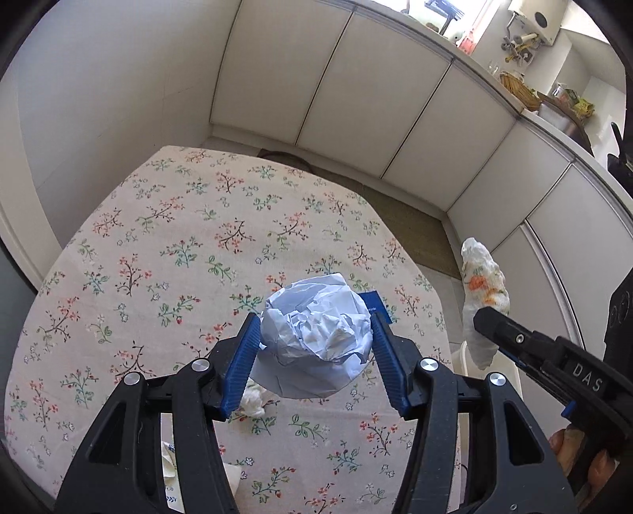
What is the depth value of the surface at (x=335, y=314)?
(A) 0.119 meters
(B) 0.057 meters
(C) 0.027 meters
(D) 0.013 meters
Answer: (A)
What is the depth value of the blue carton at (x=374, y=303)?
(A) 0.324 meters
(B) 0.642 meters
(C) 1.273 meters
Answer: (A)
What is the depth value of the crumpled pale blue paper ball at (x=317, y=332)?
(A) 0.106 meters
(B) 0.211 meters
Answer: (A)
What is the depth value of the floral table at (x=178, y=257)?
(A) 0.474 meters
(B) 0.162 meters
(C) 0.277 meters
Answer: (C)
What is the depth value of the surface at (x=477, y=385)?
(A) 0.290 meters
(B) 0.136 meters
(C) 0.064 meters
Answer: (C)
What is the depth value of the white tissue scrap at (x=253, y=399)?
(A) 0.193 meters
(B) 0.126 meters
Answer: (A)
